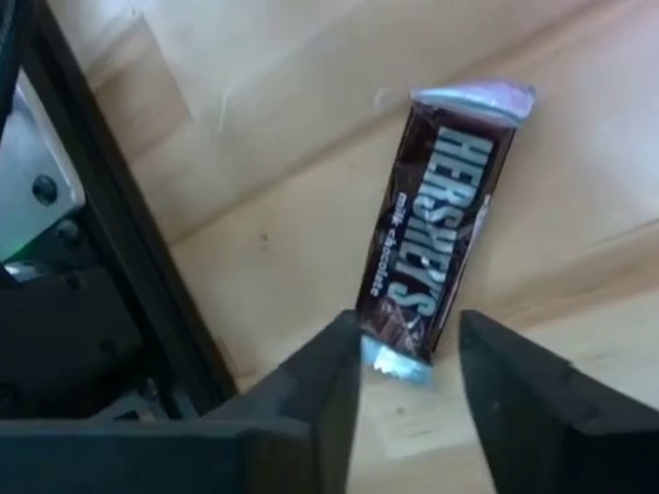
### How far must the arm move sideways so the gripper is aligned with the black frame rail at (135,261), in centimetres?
8.7 cm to the left

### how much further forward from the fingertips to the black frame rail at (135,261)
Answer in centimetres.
about 3.8 cm

